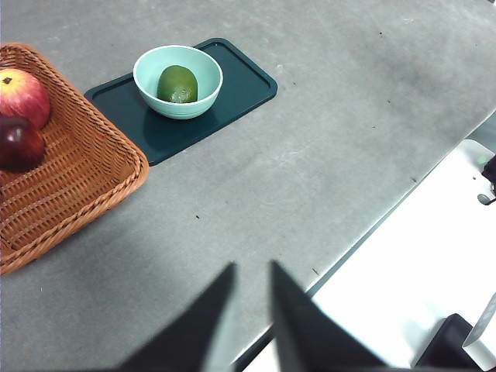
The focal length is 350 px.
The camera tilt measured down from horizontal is 57 deg.
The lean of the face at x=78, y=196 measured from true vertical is 90 deg.
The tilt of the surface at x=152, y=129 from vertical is 89 deg.
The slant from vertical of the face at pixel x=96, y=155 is 26 deg.
